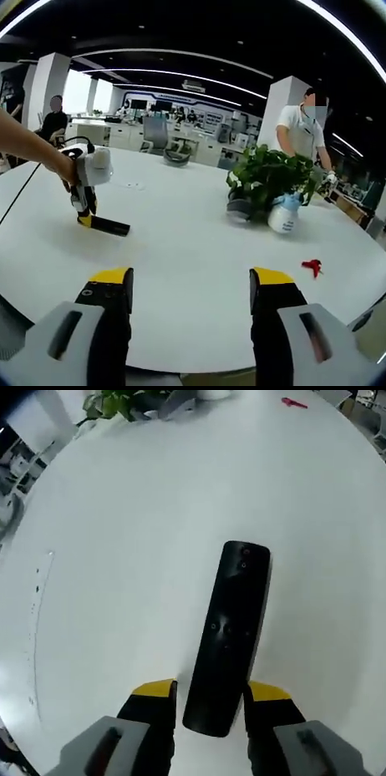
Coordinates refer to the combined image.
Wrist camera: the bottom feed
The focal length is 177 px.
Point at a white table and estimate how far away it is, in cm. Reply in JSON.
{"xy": [120, 546], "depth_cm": 16.8}
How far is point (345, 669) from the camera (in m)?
0.119
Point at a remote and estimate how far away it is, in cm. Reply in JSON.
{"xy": [229, 634], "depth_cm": 11.2}
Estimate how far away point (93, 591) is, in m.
0.162
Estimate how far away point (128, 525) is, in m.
0.173
